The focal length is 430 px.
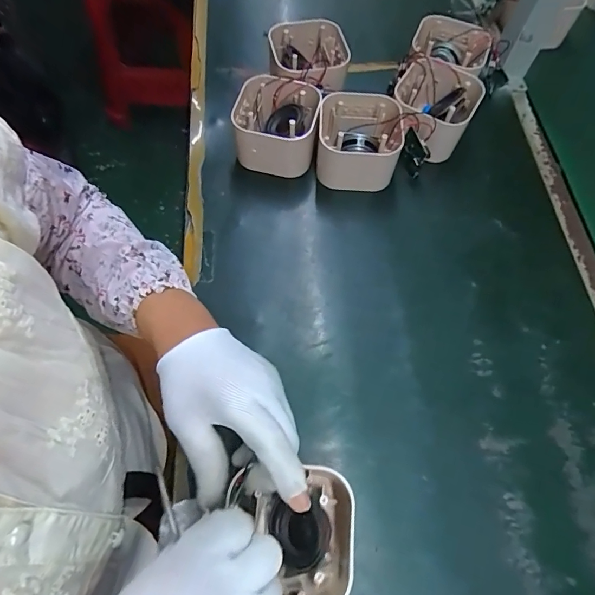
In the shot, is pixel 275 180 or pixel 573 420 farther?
pixel 275 180

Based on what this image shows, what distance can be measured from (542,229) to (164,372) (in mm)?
421

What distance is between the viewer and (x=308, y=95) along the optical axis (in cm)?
48.0

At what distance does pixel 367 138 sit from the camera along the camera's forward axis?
1.498ft

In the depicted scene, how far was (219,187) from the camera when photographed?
0.495 metres

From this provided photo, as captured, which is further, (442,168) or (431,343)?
(442,168)

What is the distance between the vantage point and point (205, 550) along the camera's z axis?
215 millimetres

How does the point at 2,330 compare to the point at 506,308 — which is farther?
the point at 506,308

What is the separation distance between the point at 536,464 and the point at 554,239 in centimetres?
24.3

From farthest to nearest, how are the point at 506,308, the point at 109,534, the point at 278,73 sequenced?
the point at 278,73, the point at 506,308, the point at 109,534

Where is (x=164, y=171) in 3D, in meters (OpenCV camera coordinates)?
(-0.478, -0.453, 1.550)

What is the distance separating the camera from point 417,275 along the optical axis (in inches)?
17.51

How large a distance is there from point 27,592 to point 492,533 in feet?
1.060

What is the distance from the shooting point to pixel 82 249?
0.380 metres

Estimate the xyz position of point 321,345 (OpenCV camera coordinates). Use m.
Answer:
(0.023, 0.046, 0.414)

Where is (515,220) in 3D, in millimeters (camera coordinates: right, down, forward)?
(242, -86, 478)

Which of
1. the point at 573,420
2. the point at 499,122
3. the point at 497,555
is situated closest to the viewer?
the point at 497,555

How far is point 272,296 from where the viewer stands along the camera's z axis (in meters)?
0.431

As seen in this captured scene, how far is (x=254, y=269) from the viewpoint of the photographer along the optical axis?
1.457ft

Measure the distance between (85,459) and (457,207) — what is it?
42.5 centimetres

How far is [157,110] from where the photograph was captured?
146.4 centimetres

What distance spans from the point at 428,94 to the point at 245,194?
252 mm

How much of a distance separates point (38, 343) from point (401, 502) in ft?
0.968
